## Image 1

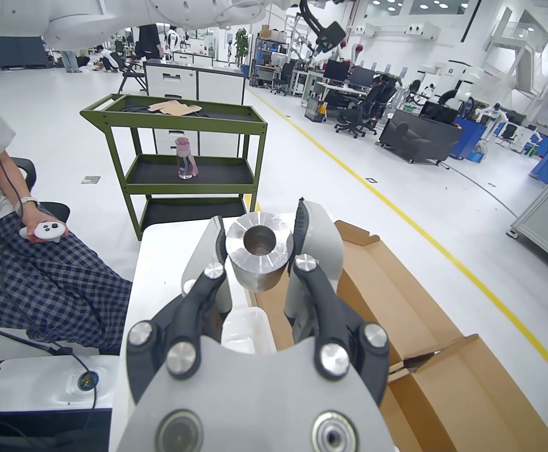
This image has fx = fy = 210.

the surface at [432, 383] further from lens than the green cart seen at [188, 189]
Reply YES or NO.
NO.
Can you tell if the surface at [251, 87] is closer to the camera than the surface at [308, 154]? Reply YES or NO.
NO.
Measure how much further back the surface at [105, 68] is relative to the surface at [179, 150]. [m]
Roughly 3.14m.
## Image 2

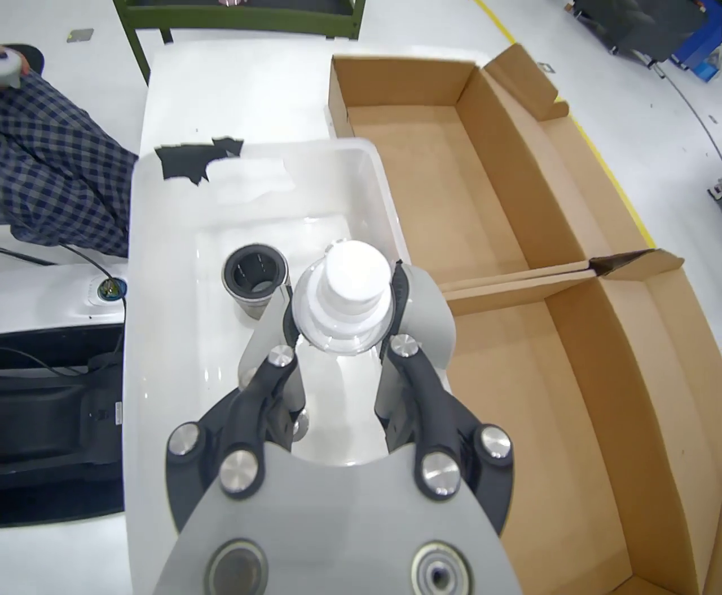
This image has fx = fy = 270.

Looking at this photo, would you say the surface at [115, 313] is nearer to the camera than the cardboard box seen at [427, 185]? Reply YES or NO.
NO.
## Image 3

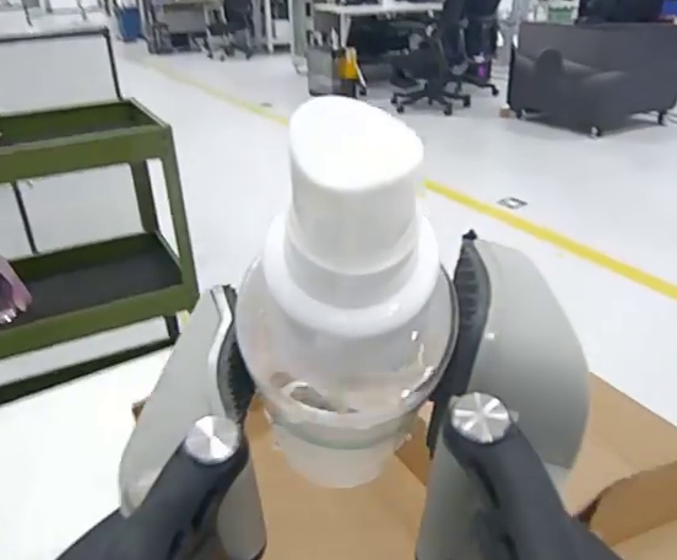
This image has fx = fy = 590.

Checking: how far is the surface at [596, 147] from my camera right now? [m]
Roughly 3.42m.
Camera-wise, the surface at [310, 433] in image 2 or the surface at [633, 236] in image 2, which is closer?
The surface at [310, 433] in image 2.
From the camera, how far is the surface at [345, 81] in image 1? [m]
Roughly 3.78m.
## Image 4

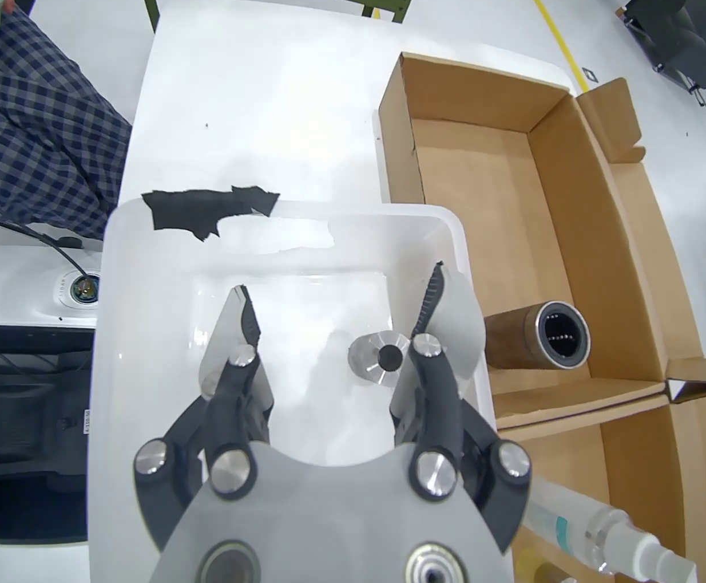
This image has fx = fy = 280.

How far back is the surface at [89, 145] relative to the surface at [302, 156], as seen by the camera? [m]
Roughly 0.11m.
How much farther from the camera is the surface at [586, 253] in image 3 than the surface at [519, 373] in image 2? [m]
1.95m.
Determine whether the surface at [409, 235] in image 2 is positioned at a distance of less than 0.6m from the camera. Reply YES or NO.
YES.
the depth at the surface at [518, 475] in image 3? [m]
Roughly 0.08m.
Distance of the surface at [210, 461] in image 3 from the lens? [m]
Roughly 0.08m.
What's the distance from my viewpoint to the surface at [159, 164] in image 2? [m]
Roughly 0.21m.
